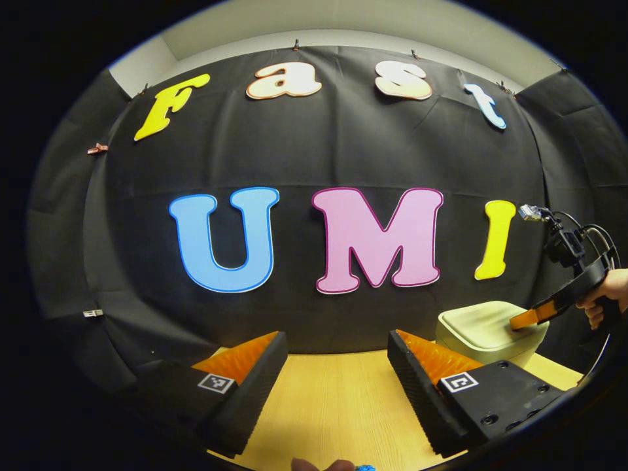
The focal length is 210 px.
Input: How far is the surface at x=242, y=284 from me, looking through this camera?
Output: Its depth is about 51.1 centimeters.
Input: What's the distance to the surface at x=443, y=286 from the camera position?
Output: 50.5 centimeters from the camera.
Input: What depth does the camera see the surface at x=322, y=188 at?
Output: It's 50.0 centimeters away.
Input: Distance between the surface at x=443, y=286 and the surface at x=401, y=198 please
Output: ~31.2 centimeters
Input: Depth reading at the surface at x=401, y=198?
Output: Estimated at 49.5 centimeters.
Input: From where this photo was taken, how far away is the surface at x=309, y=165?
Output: 49.8 centimeters or so.
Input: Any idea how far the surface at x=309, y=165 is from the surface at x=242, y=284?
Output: About 38.3 centimeters.
